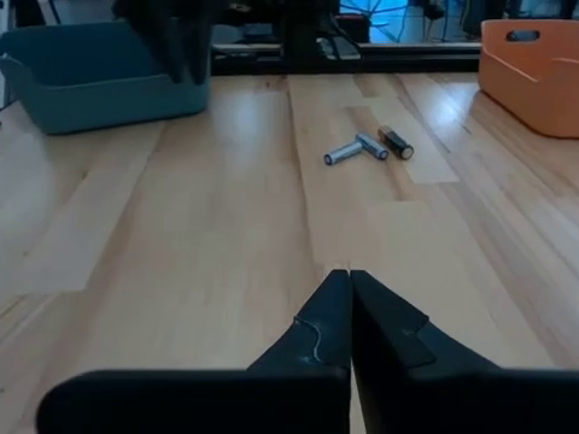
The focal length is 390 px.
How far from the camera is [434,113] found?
1.461 ft

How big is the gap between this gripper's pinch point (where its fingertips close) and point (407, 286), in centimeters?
13.6

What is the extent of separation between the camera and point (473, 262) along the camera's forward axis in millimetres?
247

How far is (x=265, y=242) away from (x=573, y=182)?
26.8 centimetres

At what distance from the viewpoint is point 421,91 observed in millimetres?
511

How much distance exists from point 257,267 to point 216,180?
11.4 centimetres

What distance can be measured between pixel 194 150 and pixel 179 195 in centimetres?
7.8

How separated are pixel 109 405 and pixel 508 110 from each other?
1.706 feet

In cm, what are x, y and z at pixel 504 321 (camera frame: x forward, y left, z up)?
(20.8, -11.8, -5.7)

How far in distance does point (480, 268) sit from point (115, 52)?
0.468 m

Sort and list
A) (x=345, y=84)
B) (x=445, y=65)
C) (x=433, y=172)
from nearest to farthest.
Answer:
(x=433, y=172)
(x=345, y=84)
(x=445, y=65)

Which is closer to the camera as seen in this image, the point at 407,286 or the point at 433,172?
the point at 407,286

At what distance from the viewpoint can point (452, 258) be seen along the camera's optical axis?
9.85 inches

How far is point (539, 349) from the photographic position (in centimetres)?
19.4

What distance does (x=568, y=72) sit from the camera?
1.129 ft

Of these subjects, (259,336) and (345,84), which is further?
(345,84)

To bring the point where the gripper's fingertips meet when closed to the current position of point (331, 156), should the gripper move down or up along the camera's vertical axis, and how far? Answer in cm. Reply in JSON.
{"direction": "up", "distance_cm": 7.3}

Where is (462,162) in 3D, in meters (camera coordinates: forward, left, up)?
(0.354, -0.159, 0.050)

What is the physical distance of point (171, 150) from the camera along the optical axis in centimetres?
37.8

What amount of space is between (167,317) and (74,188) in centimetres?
17.2

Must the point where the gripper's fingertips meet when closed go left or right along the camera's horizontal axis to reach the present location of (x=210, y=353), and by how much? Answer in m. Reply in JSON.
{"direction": "left", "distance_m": 0.055}

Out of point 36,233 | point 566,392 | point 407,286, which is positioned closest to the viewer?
point 566,392

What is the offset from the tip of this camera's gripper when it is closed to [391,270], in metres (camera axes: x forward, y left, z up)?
(0.134, -0.048, -0.014)

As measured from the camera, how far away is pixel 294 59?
22.03 inches

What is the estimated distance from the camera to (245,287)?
0.233 m

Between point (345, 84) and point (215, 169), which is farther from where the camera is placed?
point (345, 84)

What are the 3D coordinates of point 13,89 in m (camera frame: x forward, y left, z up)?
(0.378, 0.258, 0.119)
